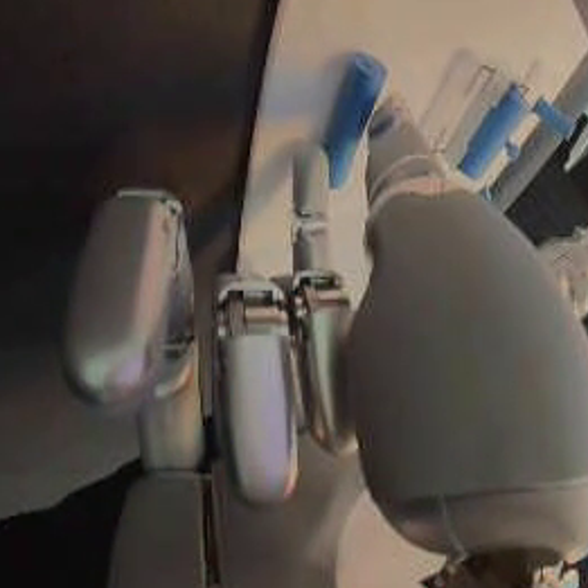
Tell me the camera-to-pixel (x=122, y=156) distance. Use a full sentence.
From the lens, pixel (x=122, y=156) is about 8.9 cm away.
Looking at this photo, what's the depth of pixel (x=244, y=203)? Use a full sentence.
Pixel (x=244, y=203) appears at a camera distance of 13.5 cm.
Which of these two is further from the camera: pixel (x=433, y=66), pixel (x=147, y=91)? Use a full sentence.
Between pixel (x=433, y=66) and pixel (x=147, y=91), the object deeper in the scene is pixel (x=433, y=66).
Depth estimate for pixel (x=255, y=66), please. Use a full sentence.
Pixel (x=255, y=66) appears at a camera distance of 8.9 cm.
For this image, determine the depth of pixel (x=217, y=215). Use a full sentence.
The distance from the camera to pixel (x=217, y=215) is 13.4 cm.
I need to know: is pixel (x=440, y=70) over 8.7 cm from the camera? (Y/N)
Y
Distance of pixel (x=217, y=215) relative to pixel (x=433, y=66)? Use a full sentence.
The direct distance between pixel (x=433, y=66) and pixel (x=217, y=215) works out to 12.1 cm.
